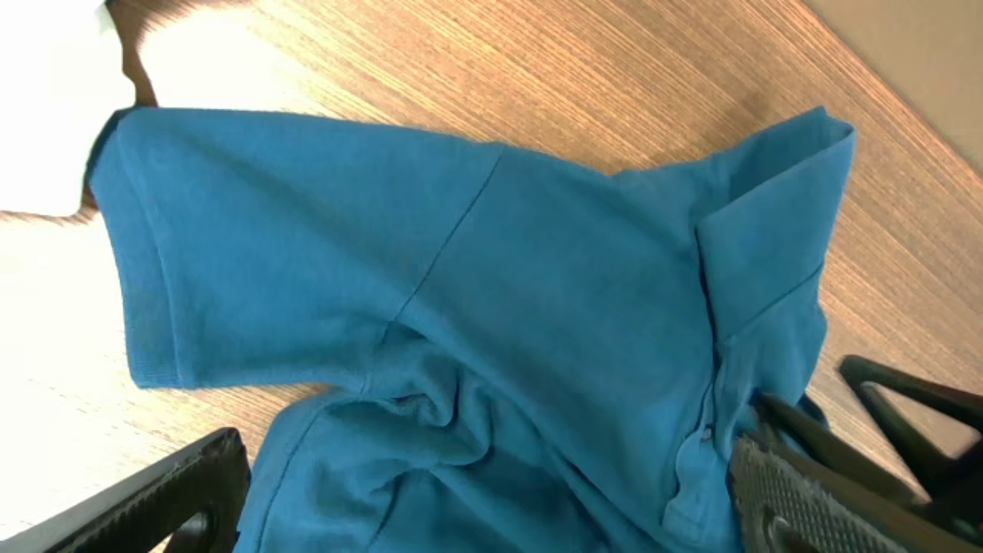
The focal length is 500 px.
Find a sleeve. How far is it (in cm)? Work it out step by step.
Position in the image: (281, 214)
Edge pixels: (290, 381), (295, 116)
Apparent size = sqrt((295 - 290)^2 + (381 - 116)^2) = 265 px
True size ≈ 13.4 cm
Depth = focal length * true size / apparent size = 500 * 13.4 / 265 = 25.3 cm
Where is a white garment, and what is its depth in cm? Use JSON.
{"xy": [66, 89], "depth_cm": 22.8}
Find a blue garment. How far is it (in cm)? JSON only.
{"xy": [544, 312], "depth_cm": 29.1}
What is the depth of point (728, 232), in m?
0.299
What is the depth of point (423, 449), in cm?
25.2
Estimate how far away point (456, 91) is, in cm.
28.4
